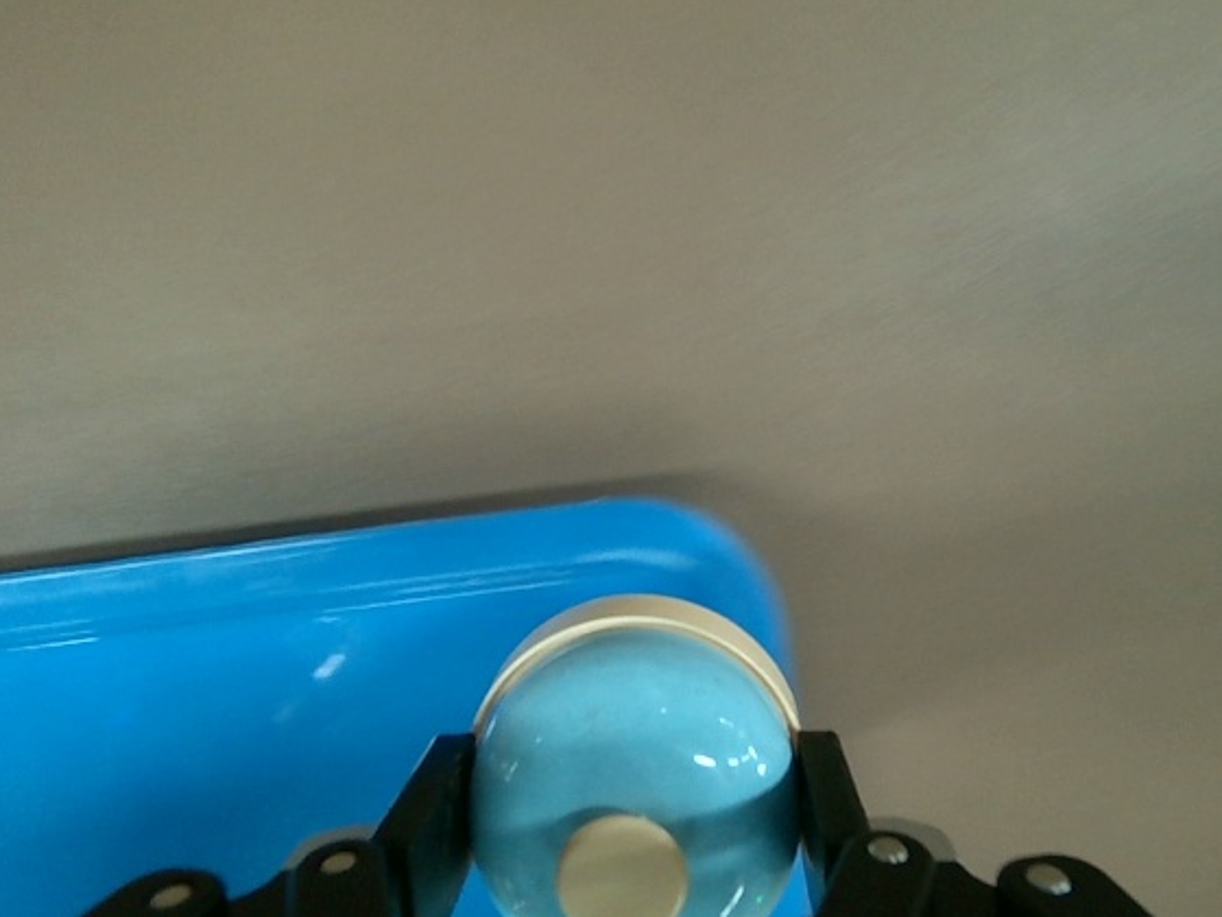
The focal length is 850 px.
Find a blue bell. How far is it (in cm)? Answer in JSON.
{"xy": [636, 776], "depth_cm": 13.0}
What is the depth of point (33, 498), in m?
0.22
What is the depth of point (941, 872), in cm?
11.5
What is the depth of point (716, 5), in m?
0.21
